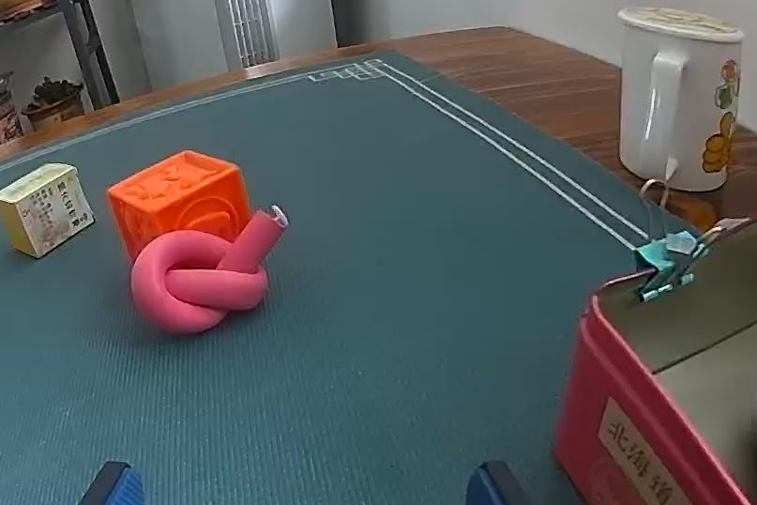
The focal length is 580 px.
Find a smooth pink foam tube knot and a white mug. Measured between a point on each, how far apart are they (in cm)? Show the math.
Smooth pink foam tube knot: pixel (192, 279), depth: about 24.9 cm
White mug: pixel (682, 58), depth: about 24.3 cm
Difference across the image: about 28.6 cm
Depth difference = 24.9 - 24.3 = 0.6 cm
Straight-line distance = sqrt(difference across the image^2 + depth difference^2) = sqrt(28.6^2 + 0.6^2) = 28.6 cm
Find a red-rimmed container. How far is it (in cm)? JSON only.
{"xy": [656, 436], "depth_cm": 11.4}
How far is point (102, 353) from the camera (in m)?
0.265
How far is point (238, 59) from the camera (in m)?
1.213
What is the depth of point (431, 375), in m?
0.216
